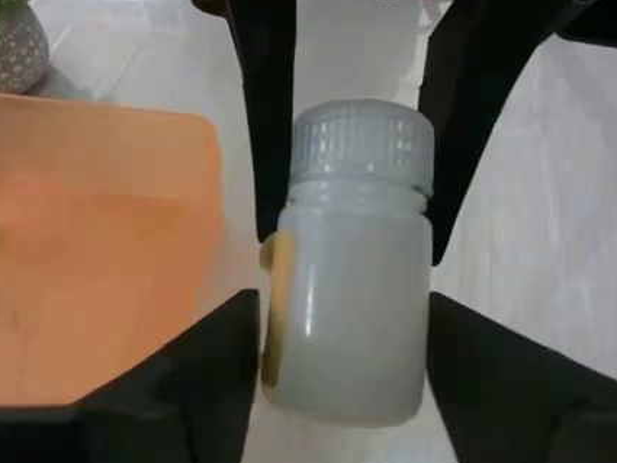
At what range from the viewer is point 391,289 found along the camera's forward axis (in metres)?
0.09

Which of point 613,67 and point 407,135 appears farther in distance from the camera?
point 613,67

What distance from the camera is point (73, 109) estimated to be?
0.25 metres

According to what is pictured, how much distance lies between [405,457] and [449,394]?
0.14m

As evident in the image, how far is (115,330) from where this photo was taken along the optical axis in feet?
0.81

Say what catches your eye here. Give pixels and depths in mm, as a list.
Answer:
- small pale medicine bottle [346, 282]: 90 mm

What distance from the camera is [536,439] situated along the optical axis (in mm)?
64

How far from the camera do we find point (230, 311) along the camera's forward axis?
92 millimetres

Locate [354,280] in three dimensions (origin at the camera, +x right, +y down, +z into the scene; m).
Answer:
(0.009, 0.009, 0.090)

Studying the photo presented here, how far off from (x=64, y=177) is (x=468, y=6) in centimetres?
27.8

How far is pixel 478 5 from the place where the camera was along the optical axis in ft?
0.31

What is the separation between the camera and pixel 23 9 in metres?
0.31

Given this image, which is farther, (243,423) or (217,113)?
(217,113)

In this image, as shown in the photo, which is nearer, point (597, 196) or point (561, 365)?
point (561, 365)

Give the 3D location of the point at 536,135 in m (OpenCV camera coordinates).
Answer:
(0.151, -0.064, 0.314)

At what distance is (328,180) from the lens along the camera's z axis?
3.77 inches

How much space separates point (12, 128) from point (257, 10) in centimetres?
24.7
